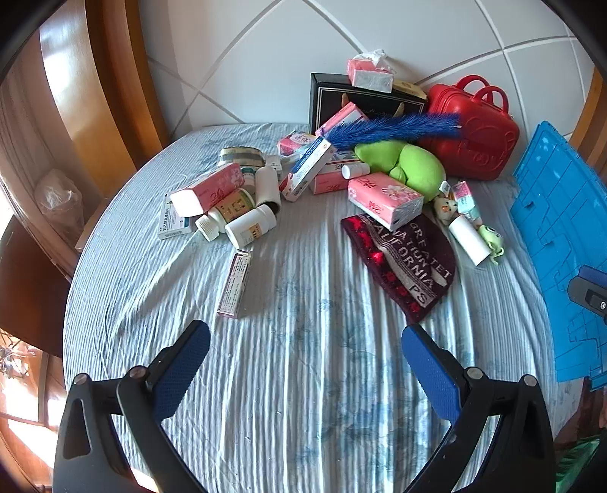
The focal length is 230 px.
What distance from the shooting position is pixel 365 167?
1.351 feet

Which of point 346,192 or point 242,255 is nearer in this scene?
point 242,255

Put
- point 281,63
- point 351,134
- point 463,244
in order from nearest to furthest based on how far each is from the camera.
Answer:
point 463,244 < point 351,134 < point 281,63

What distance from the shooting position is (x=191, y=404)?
249mm

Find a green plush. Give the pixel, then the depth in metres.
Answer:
(414, 163), 0.403 metres

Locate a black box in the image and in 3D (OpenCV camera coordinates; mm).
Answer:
[337,99], at (75, -351, 429)

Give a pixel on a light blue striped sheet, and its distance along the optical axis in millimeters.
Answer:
(304, 360), 293 millimeters

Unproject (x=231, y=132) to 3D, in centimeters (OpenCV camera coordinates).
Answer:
(-21.2, -37.2, 60.1)

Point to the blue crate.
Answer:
[562,235]

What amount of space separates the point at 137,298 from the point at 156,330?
0.240 feet

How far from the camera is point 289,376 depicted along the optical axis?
28.1 centimetres

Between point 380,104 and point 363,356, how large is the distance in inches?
20.27

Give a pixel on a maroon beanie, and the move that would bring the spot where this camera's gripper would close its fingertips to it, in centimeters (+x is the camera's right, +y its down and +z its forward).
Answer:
(402, 258), offset (16.4, -3.3, 23.0)

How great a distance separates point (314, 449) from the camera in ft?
0.740

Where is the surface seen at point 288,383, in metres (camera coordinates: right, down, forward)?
(-0.019, 0.167, 0.275)

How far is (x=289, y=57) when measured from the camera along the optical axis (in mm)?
453

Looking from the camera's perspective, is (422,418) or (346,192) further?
(346,192)

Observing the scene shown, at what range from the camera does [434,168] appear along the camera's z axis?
390 millimetres

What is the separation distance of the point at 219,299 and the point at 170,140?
0.644 metres

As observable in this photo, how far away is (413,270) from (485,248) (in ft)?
0.569

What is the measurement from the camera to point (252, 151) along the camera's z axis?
0.451 meters

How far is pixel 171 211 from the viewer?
40.6cm

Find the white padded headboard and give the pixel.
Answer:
(342,38)
